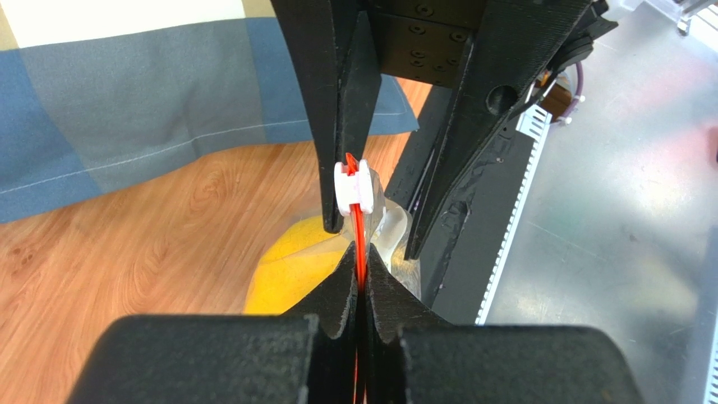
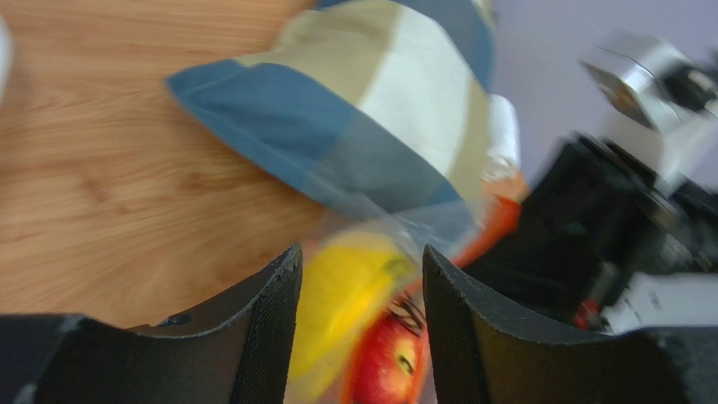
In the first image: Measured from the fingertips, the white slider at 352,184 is 4 centimetres away.
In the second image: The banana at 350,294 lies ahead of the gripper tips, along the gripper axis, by 3 centimetres.
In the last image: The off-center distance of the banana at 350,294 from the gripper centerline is 1 centimetre to the left.
